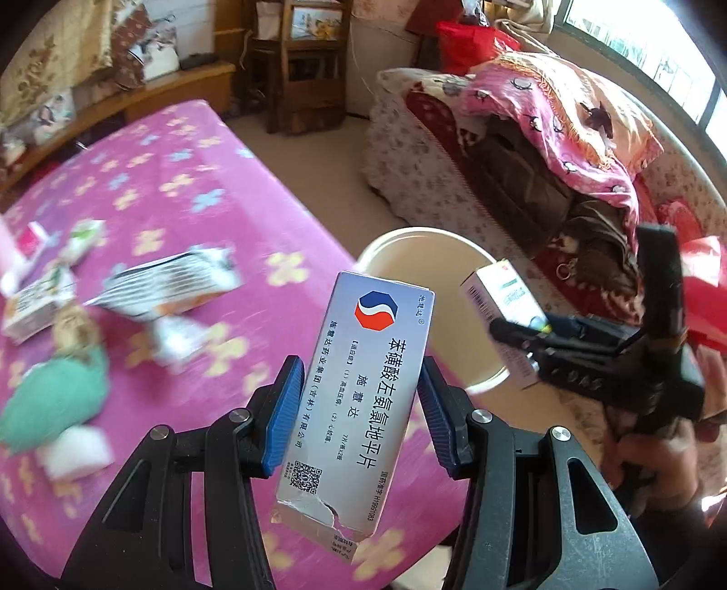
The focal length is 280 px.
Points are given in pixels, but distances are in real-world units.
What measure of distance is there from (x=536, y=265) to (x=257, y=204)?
57.4 centimetres

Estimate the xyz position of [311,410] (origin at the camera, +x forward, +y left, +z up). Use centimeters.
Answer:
(10.1, 1.9, -4.4)

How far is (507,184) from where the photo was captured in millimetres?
505

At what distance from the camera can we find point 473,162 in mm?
551

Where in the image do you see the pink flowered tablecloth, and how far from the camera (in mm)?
[190,182], 294 mm

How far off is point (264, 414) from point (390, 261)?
394 mm

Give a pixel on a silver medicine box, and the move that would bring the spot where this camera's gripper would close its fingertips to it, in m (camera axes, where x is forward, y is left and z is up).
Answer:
(359, 399), offset (-0.029, 0.000, -0.004)

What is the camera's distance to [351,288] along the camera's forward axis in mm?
121

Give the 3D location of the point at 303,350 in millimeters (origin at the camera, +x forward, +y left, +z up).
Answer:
(208, 43, -41)

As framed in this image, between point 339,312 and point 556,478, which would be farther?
point 339,312

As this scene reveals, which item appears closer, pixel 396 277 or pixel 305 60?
pixel 396 277

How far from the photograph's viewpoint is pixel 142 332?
0.19 metres

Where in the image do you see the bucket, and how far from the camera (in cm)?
[459,254], 44.7 cm

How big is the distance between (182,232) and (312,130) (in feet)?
4.17

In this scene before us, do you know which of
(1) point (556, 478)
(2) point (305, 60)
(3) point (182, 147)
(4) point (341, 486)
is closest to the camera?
(1) point (556, 478)

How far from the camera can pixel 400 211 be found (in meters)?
0.94

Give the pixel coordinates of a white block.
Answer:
[79, 457]

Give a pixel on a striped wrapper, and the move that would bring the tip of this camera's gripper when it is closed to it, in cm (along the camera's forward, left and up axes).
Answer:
(167, 282), offset (3.6, 13.7, 4.5)

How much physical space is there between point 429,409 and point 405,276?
0.42 m

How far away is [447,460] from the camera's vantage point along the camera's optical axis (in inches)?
2.68

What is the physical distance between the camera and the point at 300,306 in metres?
0.23

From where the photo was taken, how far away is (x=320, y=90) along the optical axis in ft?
3.57
